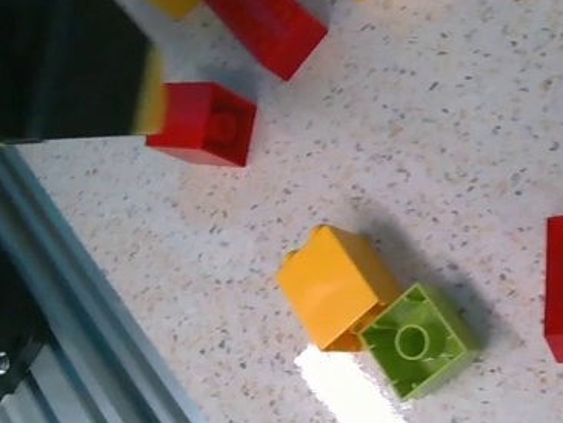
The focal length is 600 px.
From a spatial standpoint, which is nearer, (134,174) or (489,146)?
(489,146)

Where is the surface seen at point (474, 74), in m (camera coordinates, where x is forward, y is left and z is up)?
(0.242, -0.078, 0.056)

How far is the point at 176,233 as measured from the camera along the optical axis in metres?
0.325

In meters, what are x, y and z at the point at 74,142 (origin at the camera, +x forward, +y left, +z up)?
(0.393, 0.125, 0.041)

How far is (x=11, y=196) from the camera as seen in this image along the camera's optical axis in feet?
1.408

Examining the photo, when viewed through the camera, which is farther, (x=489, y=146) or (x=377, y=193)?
(x=377, y=193)

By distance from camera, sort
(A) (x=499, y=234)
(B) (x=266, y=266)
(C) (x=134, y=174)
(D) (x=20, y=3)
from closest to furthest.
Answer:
(D) (x=20, y=3) → (A) (x=499, y=234) → (B) (x=266, y=266) → (C) (x=134, y=174)

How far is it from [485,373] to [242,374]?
11.7 centimetres

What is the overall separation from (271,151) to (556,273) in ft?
0.503

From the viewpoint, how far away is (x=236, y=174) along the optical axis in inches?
12.13

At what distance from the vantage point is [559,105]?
219 mm

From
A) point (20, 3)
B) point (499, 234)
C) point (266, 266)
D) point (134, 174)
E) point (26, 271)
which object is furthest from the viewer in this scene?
point (26, 271)

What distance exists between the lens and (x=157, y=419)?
31.2 cm

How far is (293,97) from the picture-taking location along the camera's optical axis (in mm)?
297

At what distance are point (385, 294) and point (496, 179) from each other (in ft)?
0.205

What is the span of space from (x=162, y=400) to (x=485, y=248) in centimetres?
18.5

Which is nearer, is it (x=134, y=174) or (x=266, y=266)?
(x=266, y=266)

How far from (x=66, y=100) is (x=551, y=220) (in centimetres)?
16.5

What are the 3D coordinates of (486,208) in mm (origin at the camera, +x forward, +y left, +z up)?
(228, -80, 1)

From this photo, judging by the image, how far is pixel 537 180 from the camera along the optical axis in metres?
0.218

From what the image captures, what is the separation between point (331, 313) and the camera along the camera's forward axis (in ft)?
0.733

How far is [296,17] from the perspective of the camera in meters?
0.282

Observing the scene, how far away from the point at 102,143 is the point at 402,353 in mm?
238
